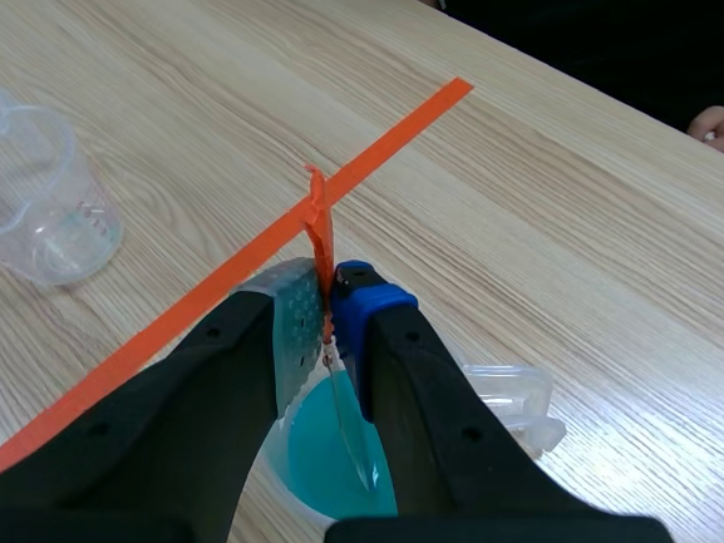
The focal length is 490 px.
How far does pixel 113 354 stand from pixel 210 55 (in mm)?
291

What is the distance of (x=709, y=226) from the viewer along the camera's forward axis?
1.097 feet

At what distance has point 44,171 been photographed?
331 millimetres

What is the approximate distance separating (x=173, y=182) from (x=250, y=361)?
0.33 metres

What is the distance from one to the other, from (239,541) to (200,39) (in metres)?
0.43

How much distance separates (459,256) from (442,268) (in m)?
0.02

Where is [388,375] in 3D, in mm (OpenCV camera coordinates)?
(5, 19, 89)

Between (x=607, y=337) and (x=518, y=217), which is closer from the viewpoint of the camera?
(x=607, y=337)

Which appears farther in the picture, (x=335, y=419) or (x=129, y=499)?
(x=335, y=419)

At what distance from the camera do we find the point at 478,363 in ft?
0.98

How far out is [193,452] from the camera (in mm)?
76

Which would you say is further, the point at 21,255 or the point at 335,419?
the point at 21,255

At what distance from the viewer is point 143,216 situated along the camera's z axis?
0.37 m

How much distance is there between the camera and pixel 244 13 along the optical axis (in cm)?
48.7

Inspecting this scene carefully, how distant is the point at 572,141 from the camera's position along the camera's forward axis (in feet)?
1.24

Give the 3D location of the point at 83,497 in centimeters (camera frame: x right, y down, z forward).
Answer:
(-3.1, 2.5, 5.5)

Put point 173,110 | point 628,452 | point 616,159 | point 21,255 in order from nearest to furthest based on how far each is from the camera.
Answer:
point 628,452
point 21,255
point 616,159
point 173,110

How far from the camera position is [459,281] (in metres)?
0.33

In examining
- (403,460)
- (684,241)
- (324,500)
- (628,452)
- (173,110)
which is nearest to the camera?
(403,460)

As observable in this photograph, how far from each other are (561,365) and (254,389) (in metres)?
0.25

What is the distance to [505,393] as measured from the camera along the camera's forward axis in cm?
22.0

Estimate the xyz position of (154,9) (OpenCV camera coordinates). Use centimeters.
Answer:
(-21.1, -26.7, 49.8)

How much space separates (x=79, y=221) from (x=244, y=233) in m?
0.10
